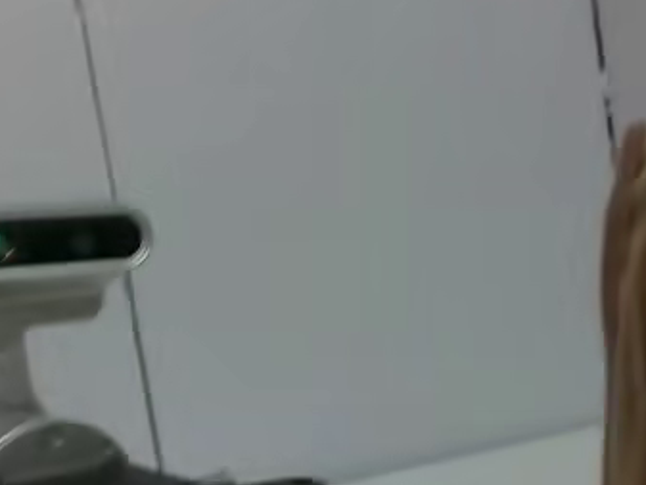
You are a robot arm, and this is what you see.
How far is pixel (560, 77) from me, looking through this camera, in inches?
Around 37.3 in.

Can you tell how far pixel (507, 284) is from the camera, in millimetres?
About 938 mm.

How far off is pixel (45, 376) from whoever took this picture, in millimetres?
I'd say 833 mm.

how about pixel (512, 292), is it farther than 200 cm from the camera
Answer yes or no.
No

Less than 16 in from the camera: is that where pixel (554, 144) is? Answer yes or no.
No

